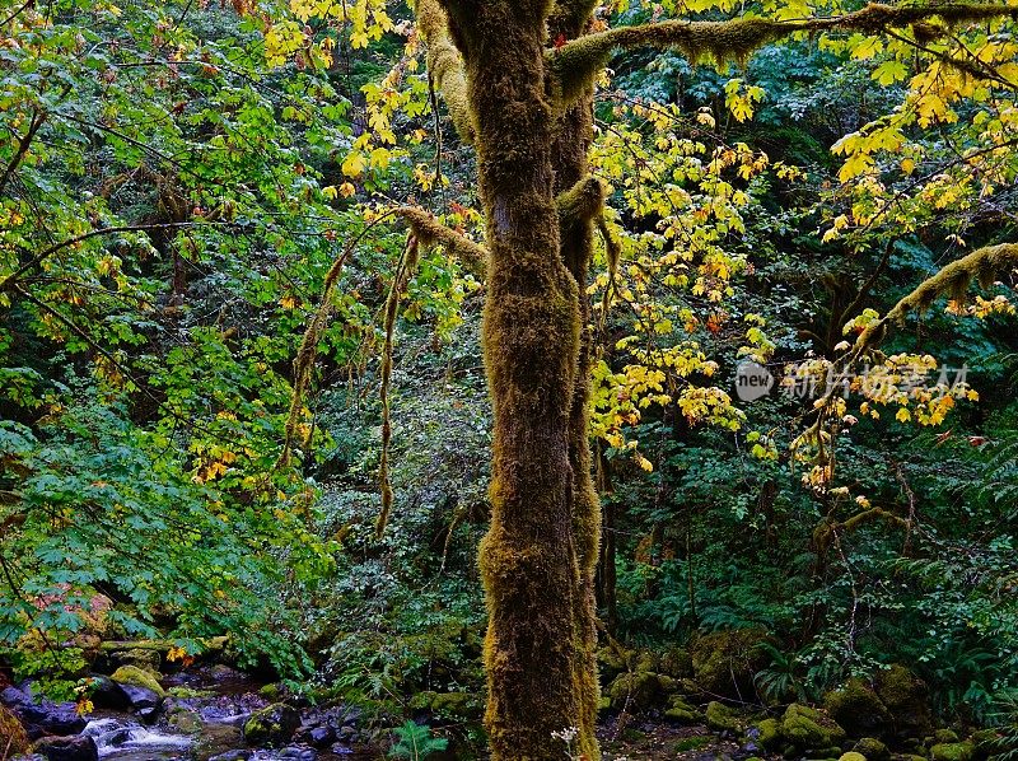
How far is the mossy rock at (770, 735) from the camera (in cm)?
864.8
